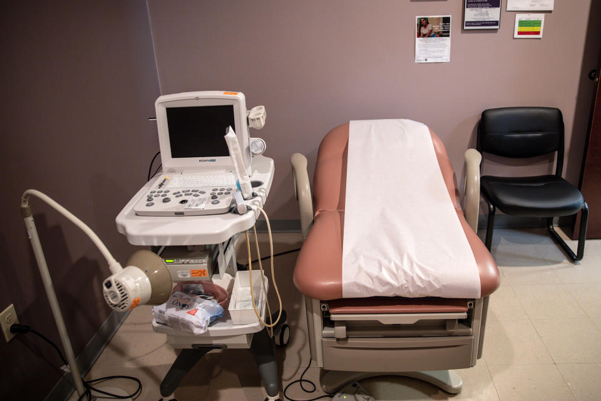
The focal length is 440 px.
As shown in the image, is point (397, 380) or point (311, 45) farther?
point (311, 45)

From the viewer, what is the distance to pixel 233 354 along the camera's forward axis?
74.5 inches

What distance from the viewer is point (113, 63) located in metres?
2.10

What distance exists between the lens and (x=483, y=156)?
260 centimetres

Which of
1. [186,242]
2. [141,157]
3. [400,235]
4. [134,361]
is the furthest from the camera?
[141,157]

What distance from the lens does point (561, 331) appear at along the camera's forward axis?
190 cm

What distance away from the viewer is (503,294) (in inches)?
85.1

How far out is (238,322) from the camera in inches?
58.6

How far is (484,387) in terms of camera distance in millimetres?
1654

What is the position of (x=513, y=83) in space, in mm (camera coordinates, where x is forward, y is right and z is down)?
(2438, 1176, -646)

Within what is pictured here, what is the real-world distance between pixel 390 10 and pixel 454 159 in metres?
0.92

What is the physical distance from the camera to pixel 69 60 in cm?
179

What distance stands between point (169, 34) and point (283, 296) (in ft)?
5.17

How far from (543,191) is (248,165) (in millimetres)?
1565

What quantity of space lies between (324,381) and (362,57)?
1680mm

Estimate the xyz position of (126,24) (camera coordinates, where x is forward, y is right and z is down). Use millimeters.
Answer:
(2221, -876, -889)

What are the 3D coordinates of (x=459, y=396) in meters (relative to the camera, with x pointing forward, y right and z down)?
(1.63, 0.59, 0.72)

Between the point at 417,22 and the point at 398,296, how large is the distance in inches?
61.9

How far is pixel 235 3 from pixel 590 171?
7.08 feet

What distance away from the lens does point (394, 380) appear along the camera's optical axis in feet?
5.62

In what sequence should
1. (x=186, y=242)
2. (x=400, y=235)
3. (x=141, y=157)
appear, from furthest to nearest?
(x=141, y=157) > (x=400, y=235) > (x=186, y=242)

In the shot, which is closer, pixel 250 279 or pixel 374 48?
pixel 250 279
